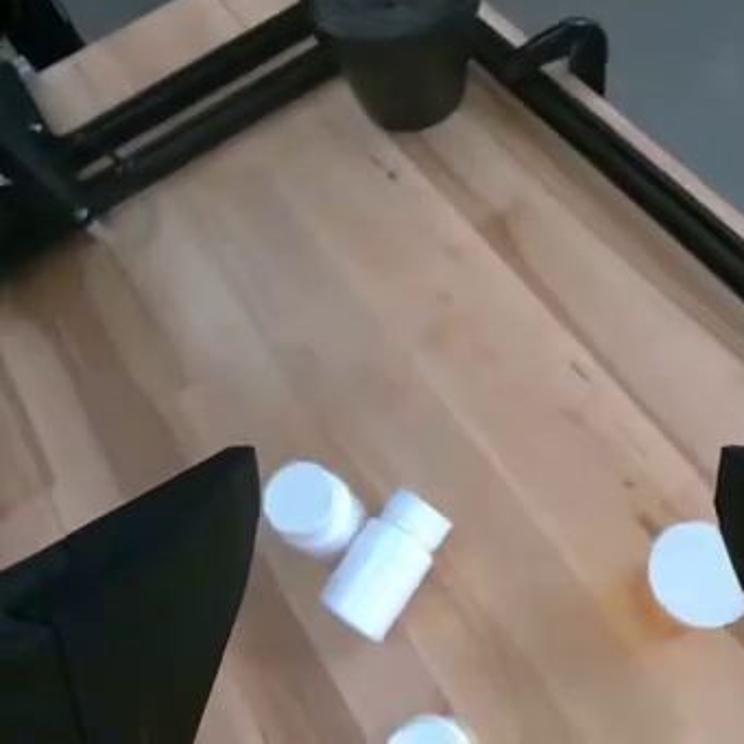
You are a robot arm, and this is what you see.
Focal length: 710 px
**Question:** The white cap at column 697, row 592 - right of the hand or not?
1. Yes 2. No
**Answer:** 1.

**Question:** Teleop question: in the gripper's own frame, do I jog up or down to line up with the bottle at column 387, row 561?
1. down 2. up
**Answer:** 1.

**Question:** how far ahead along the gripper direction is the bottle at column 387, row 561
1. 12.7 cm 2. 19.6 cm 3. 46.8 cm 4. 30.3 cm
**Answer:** 2.

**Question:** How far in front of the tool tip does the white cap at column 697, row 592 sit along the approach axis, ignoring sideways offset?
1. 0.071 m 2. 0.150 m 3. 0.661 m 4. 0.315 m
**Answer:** 2.

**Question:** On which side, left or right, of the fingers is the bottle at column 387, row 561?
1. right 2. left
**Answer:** 2.

